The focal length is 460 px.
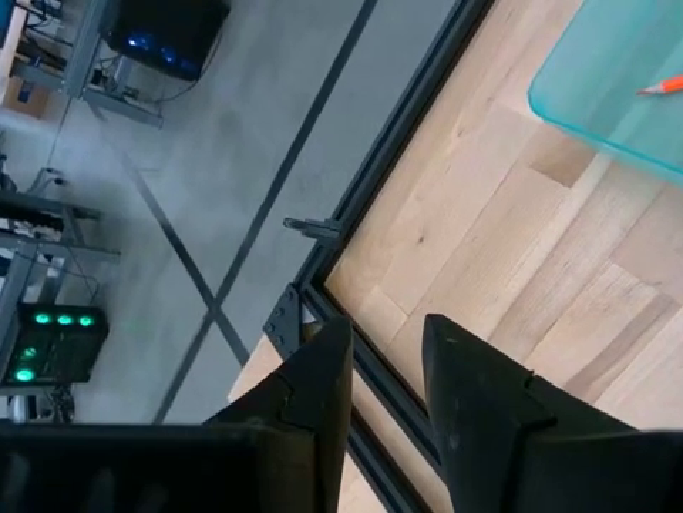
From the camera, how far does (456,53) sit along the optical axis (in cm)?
38.6

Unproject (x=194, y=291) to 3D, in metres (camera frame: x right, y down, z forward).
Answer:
(-0.767, 0.182, 2.397)

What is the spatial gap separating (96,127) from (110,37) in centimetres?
177.3

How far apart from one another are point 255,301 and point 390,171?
5.438 feet

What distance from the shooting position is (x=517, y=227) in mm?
333

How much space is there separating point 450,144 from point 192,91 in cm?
271.1

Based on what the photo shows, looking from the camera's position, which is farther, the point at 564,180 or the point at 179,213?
the point at 179,213

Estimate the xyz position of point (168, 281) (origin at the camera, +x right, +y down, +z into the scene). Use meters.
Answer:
(-0.981, 0.141, 2.608)

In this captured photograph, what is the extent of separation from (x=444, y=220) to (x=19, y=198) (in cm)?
367.2

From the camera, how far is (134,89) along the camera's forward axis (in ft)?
10.86

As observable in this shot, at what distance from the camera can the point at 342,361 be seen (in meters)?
0.08

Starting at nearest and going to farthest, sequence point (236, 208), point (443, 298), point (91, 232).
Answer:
point (443, 298)
point (236, 208)
point (91, 232)

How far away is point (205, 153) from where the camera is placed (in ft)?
8.29

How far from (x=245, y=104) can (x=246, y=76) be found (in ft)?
0.51

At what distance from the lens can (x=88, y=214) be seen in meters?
3.63

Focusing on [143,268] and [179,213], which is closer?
[179,213]

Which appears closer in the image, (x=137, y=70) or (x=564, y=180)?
(x=564, y=180)

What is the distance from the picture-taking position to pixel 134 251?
3002mm

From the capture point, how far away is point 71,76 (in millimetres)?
2555

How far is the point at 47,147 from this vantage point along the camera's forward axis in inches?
194.00

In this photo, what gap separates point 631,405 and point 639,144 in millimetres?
159

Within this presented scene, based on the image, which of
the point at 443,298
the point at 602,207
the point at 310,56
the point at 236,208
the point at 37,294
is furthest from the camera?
the point at 37,294

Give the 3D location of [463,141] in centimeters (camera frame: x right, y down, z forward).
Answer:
(9.9, -9.3, 37.4)
